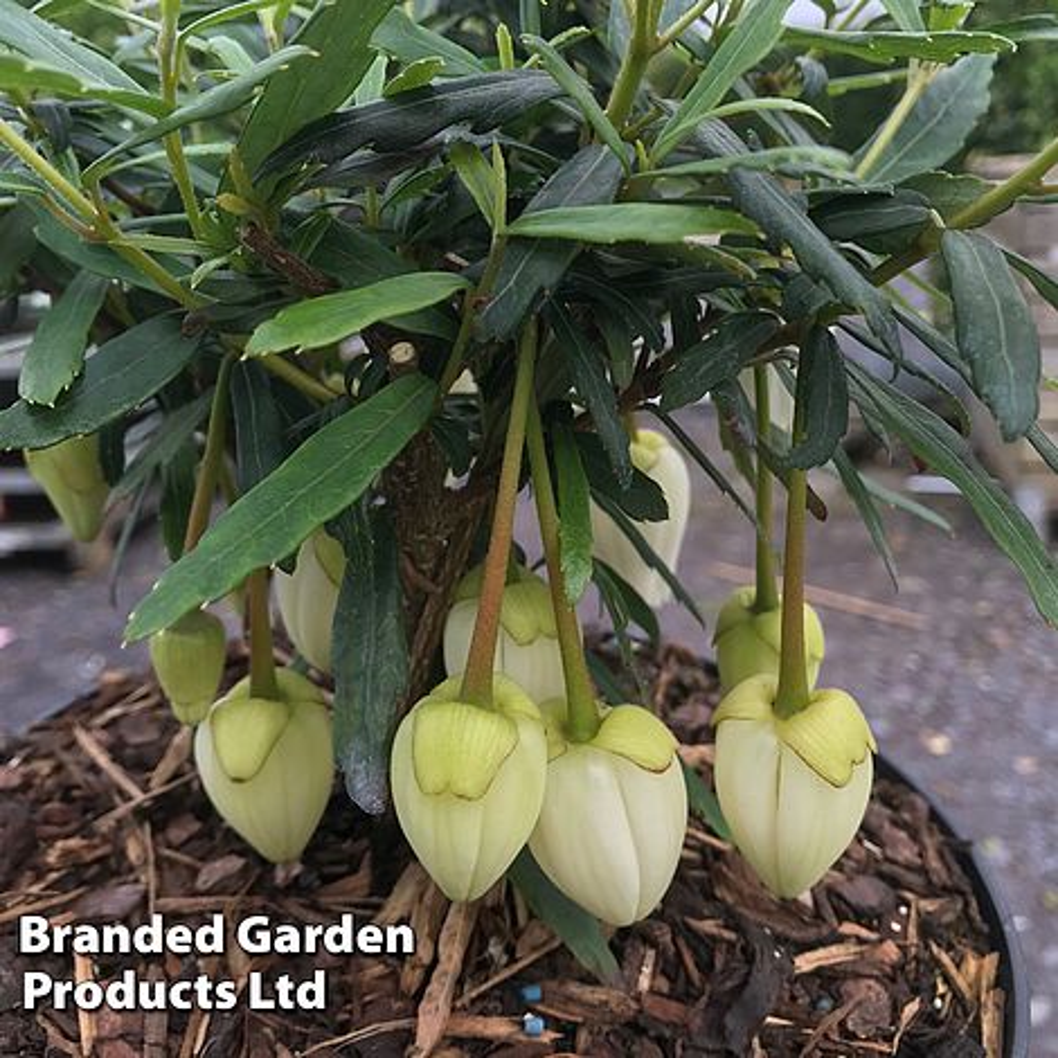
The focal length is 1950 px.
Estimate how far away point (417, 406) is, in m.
0.256
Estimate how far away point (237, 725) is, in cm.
30.7
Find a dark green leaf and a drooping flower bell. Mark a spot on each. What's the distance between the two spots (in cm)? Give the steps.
Dark green leaf: at (291, 503), depth: about 23.6 cm
Drooping flower bell: at (613, 813), depth: about 26.4 cm
Offset across the image: about 5.8 cm
Depth offset = 26.4 - 23.6 = 2.8 cm
Distance = sqrt(offset across the image^2 + depth offset^2) = sqrt(5.8^2 + 2.8^2) = 6.4 cm
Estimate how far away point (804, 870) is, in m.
0.283
